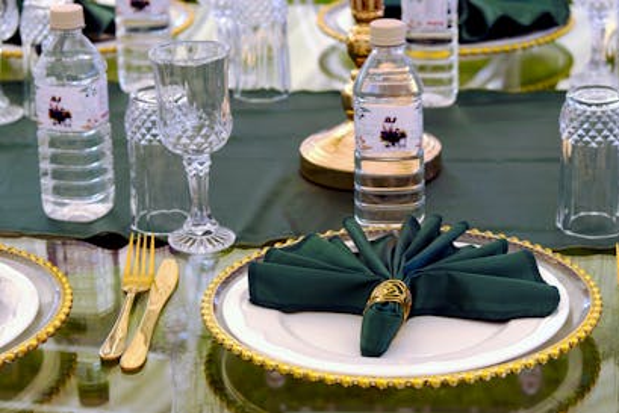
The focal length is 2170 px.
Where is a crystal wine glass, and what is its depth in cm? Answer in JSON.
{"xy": [194, 129], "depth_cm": 203.9}
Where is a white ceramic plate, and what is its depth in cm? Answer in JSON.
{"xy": [403, 350], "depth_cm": 171.3}
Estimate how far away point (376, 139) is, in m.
2.044
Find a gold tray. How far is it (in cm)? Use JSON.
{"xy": [535, 357], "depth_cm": 168.0}
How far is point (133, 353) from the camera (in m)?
1.762
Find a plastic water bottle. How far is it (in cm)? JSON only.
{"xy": [388, 132], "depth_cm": 204.0}
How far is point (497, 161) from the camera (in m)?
2.312
